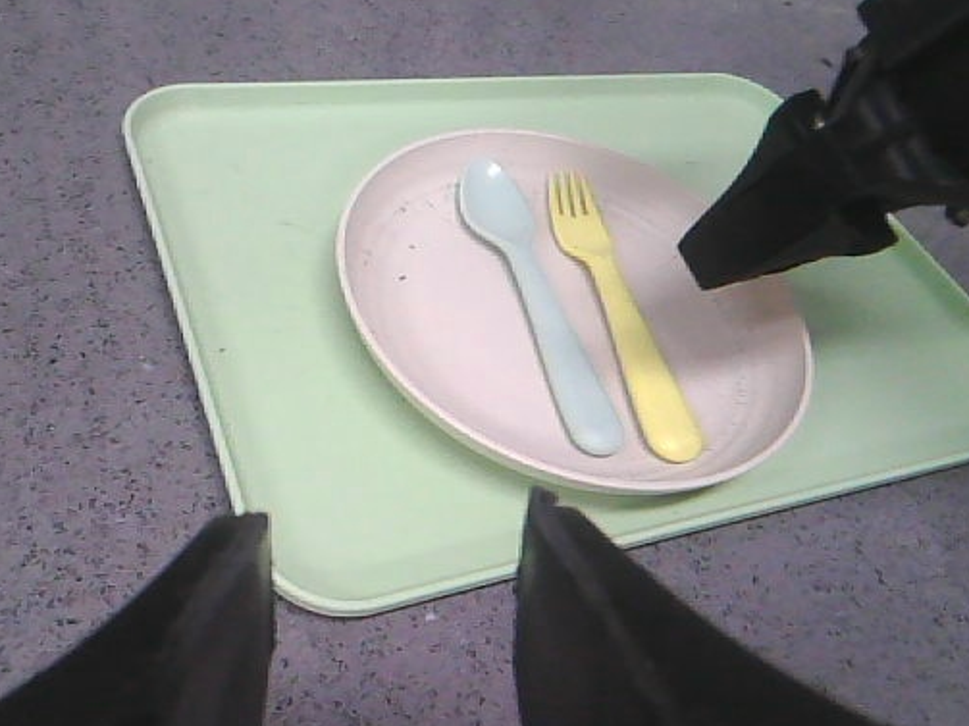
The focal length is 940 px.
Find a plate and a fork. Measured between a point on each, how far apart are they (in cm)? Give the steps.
Plate: at (434, 303), depth ≈ 39.3 cm
Fork: at (665, 414), depth ≈ 36.7 cm
Difference in the image plane ≈ 9.9 cm
Depth difference = 39.3 - 36.7 = 2.6 cm
Straight-line distance = √(difference in the image plane² + depth difference²) = √(9.9² + 2.6²) = 10.2 cm
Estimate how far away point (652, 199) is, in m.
0.443
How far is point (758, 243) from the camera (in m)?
0.319
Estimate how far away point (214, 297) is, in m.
0.372
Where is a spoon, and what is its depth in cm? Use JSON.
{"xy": [494, 207], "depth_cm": 42.8}
